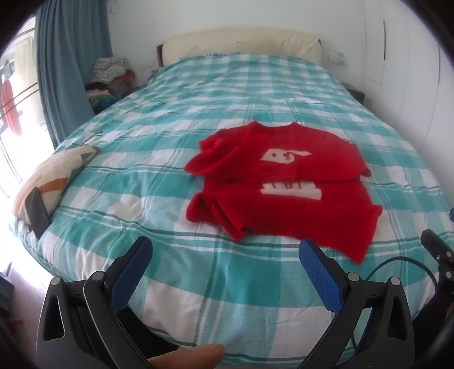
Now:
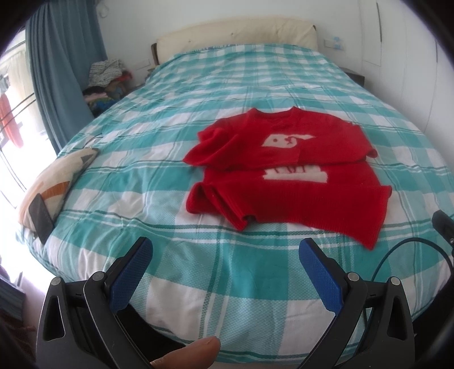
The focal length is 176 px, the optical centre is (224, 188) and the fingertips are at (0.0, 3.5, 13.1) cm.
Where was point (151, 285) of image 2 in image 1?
[149, 288]
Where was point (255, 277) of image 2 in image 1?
[250, 285]
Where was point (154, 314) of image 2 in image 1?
[151, 316]
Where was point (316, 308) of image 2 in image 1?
[306, 315]
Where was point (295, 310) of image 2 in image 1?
[285, 316]
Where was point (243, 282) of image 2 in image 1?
[238, 289]
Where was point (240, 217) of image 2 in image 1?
[238, 228]
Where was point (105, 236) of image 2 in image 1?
[104, 238]
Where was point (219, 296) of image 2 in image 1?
[215, 301]
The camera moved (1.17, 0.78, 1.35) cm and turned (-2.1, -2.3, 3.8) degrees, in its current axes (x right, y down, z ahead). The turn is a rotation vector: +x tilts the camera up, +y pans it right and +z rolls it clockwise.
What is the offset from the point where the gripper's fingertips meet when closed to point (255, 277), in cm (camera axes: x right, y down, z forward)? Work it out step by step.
In image 1: (250, 285)
Lens distortion: too large to triangulate
Depth ≈ 19.0 cm
Right of the camera ≈ 3.7 cm
Down from the camera ≈ 10.6 cm
Offset = (right, down, depth) - fingertips = (3.7, 10.6, 19.0) - (0.0, 3.5, 13.1) = (3.7, 7.1, 5.9) cm
Between the fingers? no
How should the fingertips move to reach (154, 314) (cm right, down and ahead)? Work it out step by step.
In image 1: (151, 316)
Lens distortion: too large to triangulate
Depth ≈ 16.8 cm
Right of the camera ≈ -9.0 cm
Down from the camera ≈ 16.0 cm
Offset = (right, down, depth) - fingertips = (-9.0, 16.0, 16.8) - (0.0, 3.5, 13.1) = (-9.0, 12.5, 3.7) cm
Between the fingers? no
